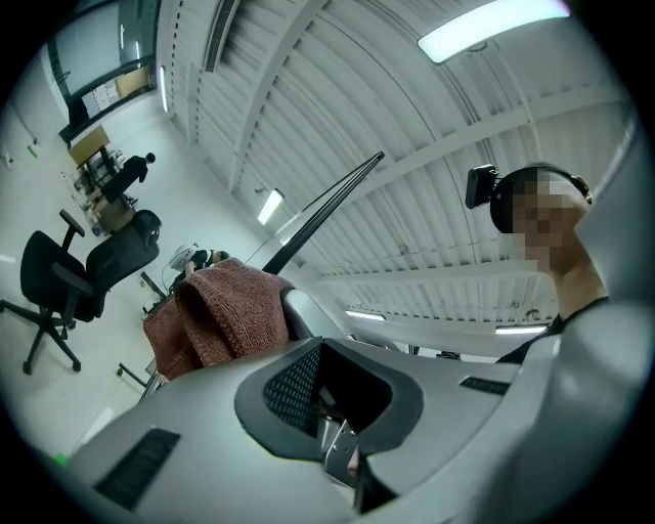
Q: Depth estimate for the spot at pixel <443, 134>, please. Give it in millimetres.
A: 858 millimetres
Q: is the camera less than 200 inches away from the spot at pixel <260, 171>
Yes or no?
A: yes
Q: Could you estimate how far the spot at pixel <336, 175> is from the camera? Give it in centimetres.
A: 175.7 centimetres
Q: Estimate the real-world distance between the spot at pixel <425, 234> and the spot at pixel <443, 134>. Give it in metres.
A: 1.106 metres
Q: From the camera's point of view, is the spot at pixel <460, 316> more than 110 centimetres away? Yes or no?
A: yes
